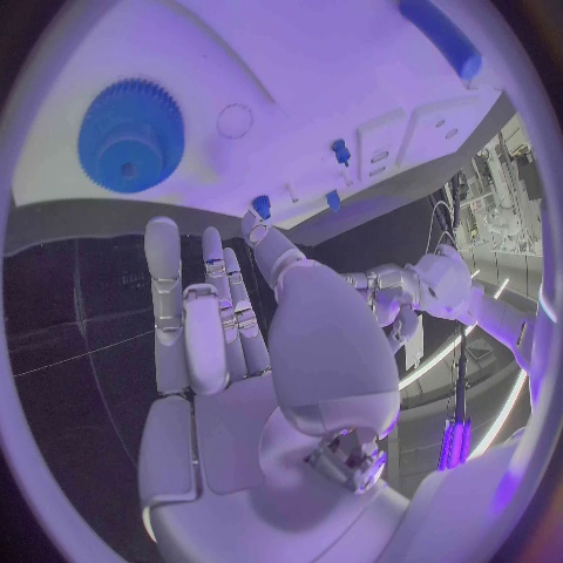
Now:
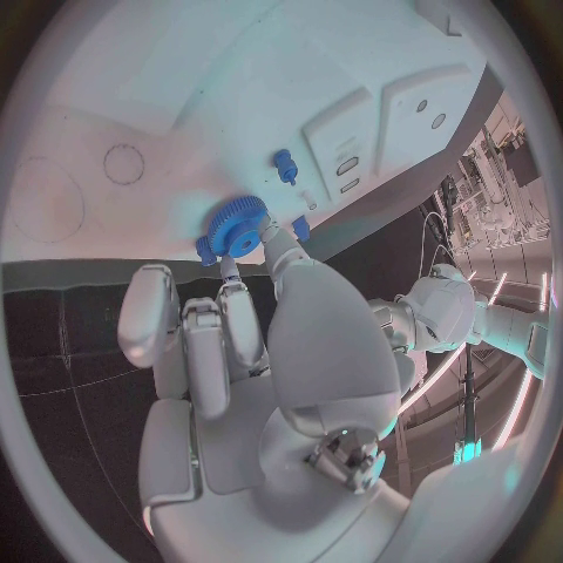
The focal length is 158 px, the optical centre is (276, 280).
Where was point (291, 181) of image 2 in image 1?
[345, 162]
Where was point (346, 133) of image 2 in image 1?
[384, 136]
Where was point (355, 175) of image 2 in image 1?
[383, 164]
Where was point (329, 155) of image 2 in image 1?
[370, 148]
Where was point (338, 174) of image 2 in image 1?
[372, 162]
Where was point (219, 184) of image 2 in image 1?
[293, 156]
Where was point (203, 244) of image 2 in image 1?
[262, 202]
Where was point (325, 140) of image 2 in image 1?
[370, 139]
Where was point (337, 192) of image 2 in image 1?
[366, 175]
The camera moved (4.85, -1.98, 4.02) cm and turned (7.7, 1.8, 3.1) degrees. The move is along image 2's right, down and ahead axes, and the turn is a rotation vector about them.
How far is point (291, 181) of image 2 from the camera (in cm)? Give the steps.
Same point in image 1: (345, 162)
Lens distortion: too large to triangulate
Depth by eye ≈ 10.4 cm
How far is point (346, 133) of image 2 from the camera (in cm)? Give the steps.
Same point in image 1: (384, 136)
Lens distortion: too large to triangulate
Depth by eye ≈ 9.1 cm
